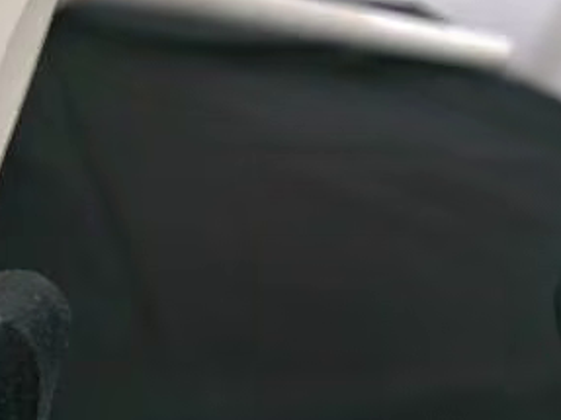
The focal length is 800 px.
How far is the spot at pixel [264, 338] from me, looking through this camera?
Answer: around 349 mm
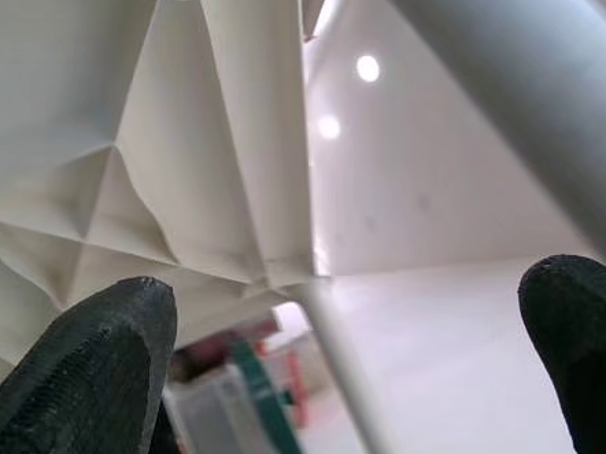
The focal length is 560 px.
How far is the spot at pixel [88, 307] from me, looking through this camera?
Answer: around 81 mm
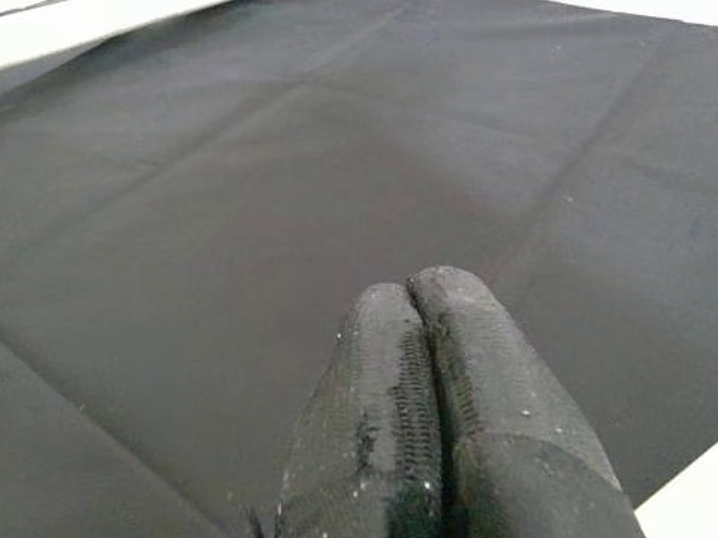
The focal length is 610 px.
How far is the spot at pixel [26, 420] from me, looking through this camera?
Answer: around 255 mm
